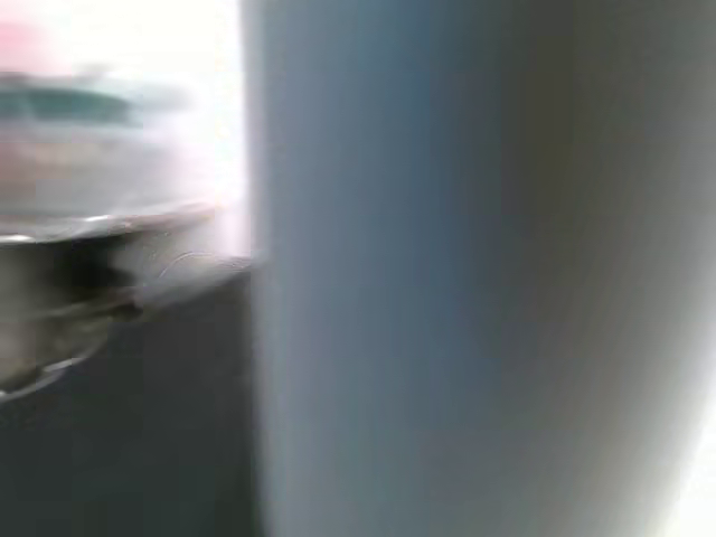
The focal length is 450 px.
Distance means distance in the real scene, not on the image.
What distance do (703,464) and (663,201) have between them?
161 mm

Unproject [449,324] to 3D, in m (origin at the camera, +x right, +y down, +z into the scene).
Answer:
(0.016, 0.010, 0.077)

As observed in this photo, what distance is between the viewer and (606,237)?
0.224ft

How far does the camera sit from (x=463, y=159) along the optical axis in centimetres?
6.9

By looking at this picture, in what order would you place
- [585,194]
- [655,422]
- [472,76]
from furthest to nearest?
[655,422] → [585,194] → [472,76]

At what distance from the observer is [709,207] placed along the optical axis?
0.238 ft

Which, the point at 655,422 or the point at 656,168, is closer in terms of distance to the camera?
the point at 656,168

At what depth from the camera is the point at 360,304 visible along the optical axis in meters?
0.085

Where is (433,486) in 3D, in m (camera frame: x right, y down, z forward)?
(0.016, 0.048, 0.097)

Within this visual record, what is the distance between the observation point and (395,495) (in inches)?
4.03

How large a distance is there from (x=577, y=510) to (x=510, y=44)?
9.0 centimetres

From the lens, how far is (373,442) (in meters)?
0.097

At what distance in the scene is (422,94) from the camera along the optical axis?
0.245ft

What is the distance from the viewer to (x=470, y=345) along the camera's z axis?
0.253 feet

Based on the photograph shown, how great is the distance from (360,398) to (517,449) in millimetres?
31

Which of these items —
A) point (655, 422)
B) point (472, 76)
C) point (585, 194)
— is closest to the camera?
point (472, 76)

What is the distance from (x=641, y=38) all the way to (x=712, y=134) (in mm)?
22

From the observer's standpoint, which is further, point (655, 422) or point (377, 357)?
point (655, 422)

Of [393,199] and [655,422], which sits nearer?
[393,199]

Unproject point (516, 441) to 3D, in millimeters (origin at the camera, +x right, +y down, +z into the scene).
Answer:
(30, 33, 84)

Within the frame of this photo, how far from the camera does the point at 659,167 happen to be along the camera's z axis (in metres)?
0.069

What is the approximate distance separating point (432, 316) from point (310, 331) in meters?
0.033

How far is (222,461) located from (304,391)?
0.097 meters
